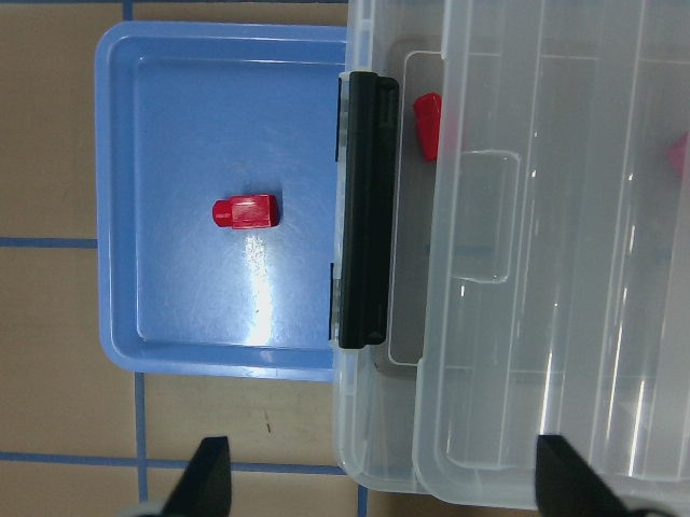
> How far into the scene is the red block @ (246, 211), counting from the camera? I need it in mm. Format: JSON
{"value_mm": 470}
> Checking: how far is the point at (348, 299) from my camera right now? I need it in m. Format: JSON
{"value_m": 0.328}
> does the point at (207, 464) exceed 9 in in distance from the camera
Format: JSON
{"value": false}
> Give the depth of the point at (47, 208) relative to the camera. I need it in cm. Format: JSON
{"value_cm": 50.6}
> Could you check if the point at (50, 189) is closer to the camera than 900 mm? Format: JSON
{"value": true}
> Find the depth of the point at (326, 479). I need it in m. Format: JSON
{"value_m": 0.529}
